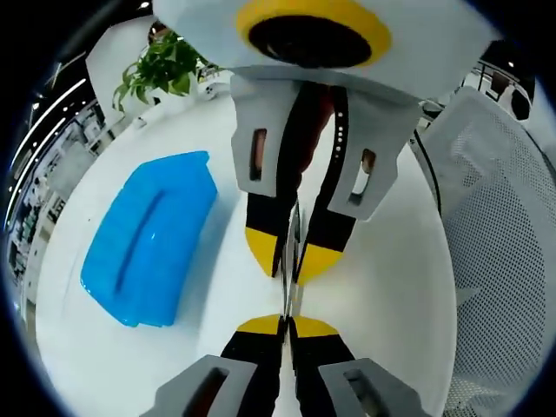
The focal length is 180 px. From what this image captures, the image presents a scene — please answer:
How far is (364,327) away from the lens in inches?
4.39

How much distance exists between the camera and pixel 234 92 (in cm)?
6.3

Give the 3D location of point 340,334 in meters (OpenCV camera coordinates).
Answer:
(0.038, 0.079, 0.111)

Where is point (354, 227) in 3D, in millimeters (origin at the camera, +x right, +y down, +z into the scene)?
(60, 2, 158)

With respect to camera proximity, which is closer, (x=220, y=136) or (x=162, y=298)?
(x=162, y=298)

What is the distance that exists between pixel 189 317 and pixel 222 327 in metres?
0.032

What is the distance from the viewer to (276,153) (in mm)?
77

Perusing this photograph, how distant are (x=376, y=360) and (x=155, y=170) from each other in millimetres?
301

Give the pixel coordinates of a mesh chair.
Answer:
(495, 218)

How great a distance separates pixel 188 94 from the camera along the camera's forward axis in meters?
0.384

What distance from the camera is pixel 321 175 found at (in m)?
0.198

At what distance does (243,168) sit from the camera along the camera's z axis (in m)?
0.086

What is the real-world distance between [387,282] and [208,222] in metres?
0.175

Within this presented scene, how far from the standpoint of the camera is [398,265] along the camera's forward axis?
0.441 ft

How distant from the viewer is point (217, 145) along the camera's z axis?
0.258 m

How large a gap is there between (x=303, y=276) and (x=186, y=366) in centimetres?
12.5

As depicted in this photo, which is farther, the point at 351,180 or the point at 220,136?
the point at 220,136

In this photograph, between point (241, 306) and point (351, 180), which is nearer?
point (351, 180)
